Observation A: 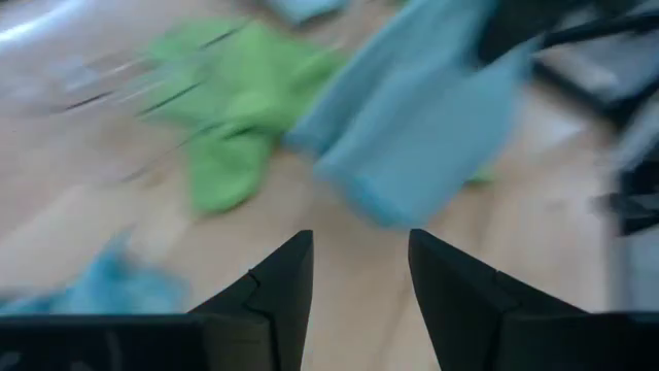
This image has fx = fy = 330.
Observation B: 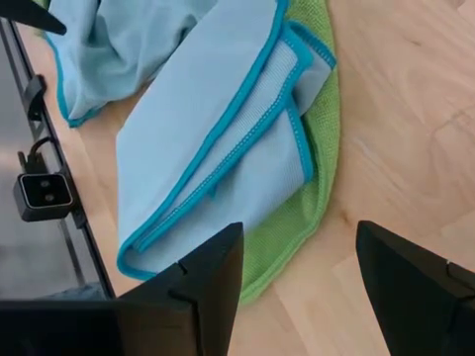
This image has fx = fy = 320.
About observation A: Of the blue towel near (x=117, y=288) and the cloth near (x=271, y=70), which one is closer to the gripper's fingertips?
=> blue towel
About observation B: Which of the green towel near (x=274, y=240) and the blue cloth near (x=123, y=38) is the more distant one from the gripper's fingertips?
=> blue cloth
